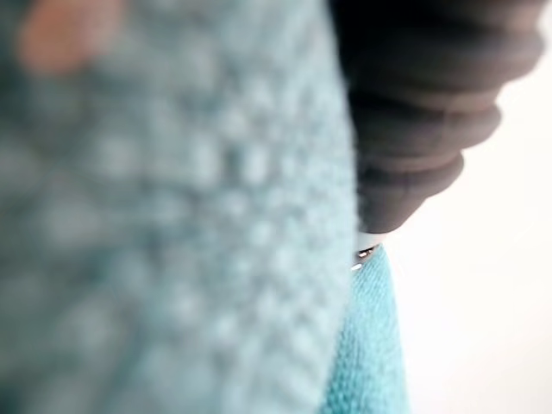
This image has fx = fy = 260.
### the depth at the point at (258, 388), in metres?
0.078

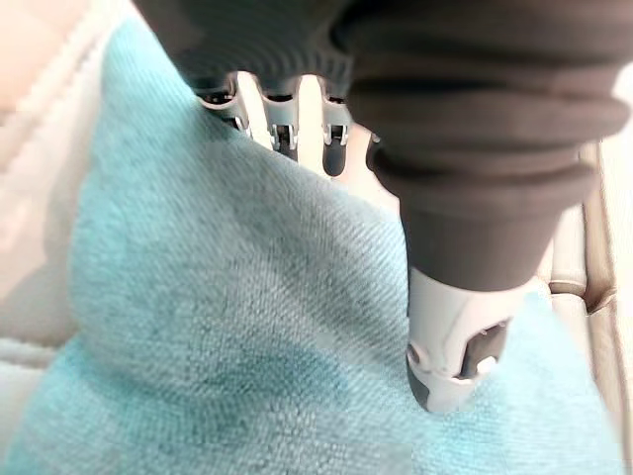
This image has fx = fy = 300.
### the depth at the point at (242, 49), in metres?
0.071

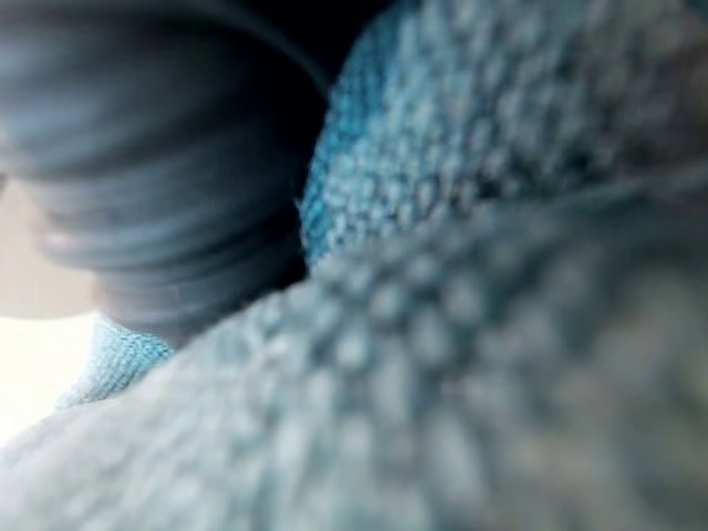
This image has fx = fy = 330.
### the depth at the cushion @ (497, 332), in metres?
0.031

